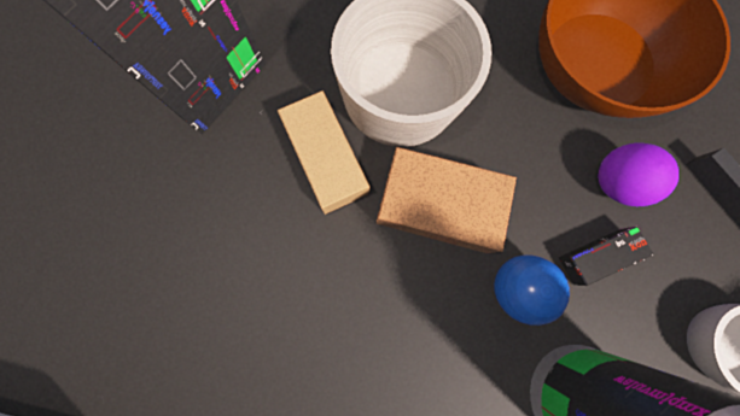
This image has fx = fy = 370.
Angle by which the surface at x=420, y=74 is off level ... 0°
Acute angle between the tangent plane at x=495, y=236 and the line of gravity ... 90°
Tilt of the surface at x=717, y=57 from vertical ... 6°
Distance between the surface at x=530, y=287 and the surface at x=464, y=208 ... 6.0 centimetres
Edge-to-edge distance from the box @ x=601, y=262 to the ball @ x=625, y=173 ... 1.3 centimetres
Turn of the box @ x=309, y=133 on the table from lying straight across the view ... 65°
